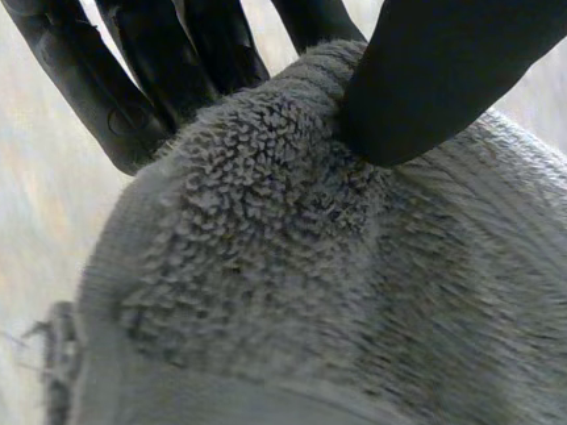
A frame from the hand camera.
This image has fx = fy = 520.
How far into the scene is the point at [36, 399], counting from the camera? Roughly 0.613 meters from the viewpoint.
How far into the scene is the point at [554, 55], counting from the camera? Roughly 0.812 meters from the viewpoint.
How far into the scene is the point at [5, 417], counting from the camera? Roughly 0.606 meters from the viewpoint.
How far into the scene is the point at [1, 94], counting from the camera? Roughly 0.605 meters from the viewpoint.
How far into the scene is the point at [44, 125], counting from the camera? Roughly 0.617 meters from the viewpoint.
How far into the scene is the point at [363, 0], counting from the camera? Roughly 0.726 meters from the viewpoint.
